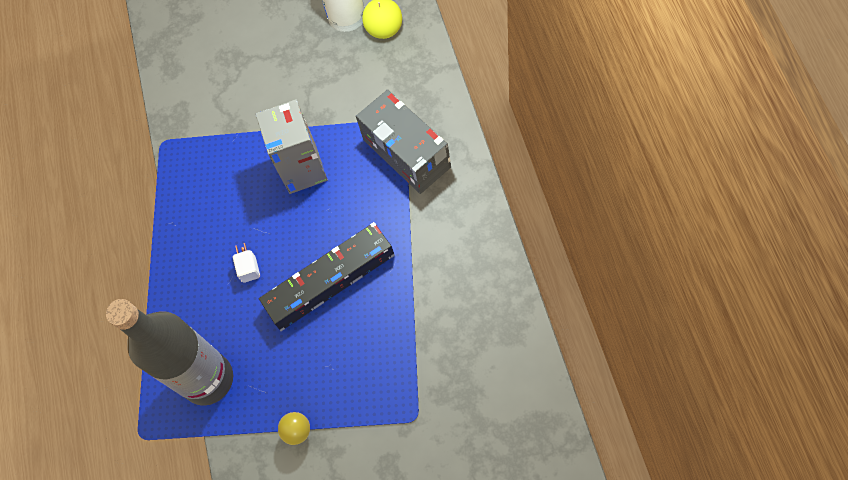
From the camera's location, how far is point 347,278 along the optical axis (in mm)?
1269

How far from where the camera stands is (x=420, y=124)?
1.299m

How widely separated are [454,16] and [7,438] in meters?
1.519

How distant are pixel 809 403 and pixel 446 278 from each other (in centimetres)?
52.3

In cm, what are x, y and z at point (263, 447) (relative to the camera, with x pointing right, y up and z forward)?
(-21.7, -28.1, 121.9)

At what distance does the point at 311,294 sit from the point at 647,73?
0.536m

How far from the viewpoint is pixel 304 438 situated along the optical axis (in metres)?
1.191

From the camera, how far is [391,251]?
1286 millimetres

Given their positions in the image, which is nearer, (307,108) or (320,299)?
(320,299)

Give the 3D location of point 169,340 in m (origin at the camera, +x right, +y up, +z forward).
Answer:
(-0.300, -0.118, 1.061)

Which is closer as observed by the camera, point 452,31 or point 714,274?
point 714,274

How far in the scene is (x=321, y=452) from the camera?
3.966ft

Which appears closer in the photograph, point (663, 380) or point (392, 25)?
point (392, 25)

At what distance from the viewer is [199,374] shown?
3.758 feet

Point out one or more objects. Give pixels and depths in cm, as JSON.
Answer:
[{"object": "ball", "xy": [294, 428], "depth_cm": 118.0}, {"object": "plug", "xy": [246, 265], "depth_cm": 128.9}]

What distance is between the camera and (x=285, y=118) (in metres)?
1.262

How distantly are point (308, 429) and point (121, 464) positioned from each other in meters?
1.020

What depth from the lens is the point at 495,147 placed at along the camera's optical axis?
224.6cm
